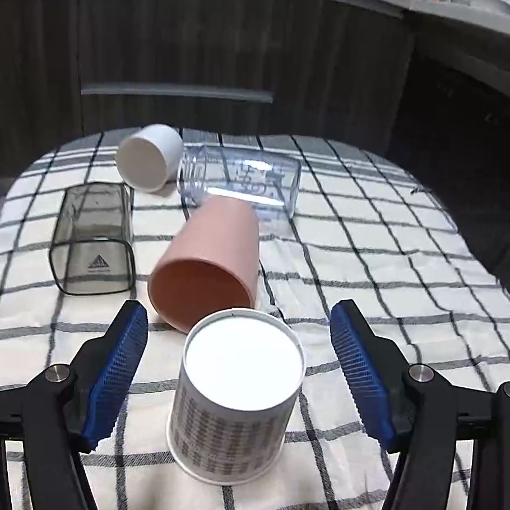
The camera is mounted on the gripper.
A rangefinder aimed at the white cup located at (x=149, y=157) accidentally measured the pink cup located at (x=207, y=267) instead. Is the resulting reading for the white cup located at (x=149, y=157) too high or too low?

too low

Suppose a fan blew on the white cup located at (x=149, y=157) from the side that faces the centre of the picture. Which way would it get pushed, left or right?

left

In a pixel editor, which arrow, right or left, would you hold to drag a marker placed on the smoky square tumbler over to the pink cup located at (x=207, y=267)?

right

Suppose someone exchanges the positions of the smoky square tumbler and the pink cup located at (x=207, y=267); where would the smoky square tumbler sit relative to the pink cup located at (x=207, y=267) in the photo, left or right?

right

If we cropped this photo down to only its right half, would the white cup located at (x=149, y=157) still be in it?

no

